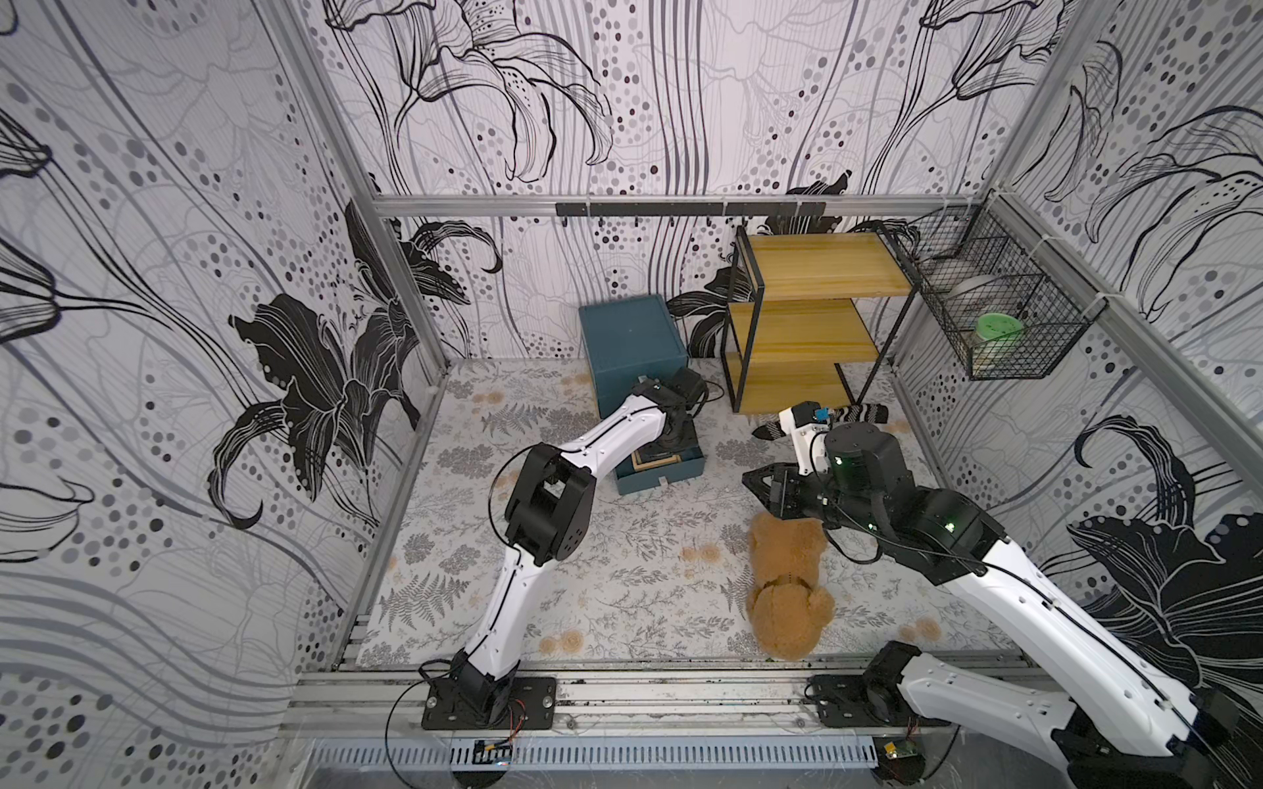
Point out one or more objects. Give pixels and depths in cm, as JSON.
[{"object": "wooden black-framed shelf rack", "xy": [784, 342], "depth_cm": 101.6}, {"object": "white bowl in basket", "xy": [987, 294], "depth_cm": 80.5}, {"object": "green lidded cup", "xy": [991, 326], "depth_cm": 80.9}, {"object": "aluminium base rail", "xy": [327, 700], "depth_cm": 77.2}, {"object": "brown teddy bear plush", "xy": [789, 607], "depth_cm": 75.6}]
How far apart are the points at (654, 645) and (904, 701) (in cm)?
37.1
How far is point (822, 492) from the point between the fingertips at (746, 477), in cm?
13.8
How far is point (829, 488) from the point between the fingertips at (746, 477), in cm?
14.5
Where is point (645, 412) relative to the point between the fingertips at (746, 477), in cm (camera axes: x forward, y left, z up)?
0.6, 14.5, 9.3
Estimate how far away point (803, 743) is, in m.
0.720
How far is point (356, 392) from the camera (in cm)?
92.6
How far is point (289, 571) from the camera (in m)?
0.761
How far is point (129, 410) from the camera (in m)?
0.518
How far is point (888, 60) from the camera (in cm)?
77.5
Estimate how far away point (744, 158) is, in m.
0.894
